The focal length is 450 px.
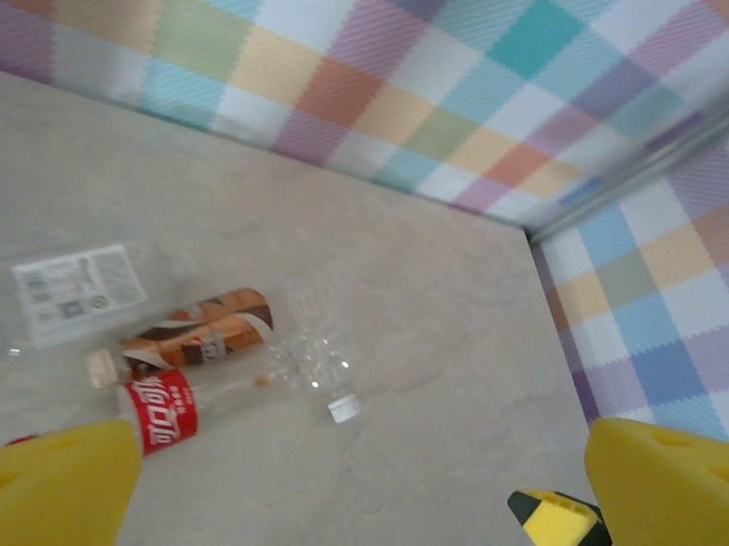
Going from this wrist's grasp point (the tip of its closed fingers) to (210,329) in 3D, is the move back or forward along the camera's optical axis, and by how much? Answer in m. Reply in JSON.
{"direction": "forward", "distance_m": 0.321}

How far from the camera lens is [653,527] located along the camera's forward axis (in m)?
0.074

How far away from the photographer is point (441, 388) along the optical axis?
61.0cm

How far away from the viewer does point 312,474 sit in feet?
1.516

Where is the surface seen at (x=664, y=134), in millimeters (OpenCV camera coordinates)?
(508, -232, 733)

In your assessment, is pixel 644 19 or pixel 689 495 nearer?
pixel 689 495

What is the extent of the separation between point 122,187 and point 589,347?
81.5 centimetres

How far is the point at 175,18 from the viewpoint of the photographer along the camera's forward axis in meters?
0.457

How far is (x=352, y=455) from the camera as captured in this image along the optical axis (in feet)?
1.625

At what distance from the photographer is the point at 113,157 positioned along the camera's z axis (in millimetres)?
499

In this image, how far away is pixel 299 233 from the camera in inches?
23.48

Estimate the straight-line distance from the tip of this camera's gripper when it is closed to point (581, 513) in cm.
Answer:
33.2

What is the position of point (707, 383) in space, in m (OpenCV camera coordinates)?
(0.536, 0.168, 0.677)

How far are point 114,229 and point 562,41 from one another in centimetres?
56.4

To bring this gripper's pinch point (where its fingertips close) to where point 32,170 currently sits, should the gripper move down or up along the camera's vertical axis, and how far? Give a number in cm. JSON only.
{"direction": "up", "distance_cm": 14.1}

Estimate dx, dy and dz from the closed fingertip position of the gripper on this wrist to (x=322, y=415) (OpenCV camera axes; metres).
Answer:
(-0.040, 0.122, 0.405)

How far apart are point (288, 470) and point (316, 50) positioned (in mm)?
461

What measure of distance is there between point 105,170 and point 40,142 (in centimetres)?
6.4

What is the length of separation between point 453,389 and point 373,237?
0.248 meters

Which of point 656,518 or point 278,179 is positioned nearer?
point 656,518

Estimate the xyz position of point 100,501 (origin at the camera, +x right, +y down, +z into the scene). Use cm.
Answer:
(-4.7, 4.1, 8.1)

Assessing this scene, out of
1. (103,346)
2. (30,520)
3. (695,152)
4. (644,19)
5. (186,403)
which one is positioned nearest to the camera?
(30,520)

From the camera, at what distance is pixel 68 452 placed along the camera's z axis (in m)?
0.074

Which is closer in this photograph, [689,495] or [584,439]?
[689,495]

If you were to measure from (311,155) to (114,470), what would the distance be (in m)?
0.616

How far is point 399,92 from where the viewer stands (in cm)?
58.2

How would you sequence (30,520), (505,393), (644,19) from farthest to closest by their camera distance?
(505,393)
(644,19)
(30,520)
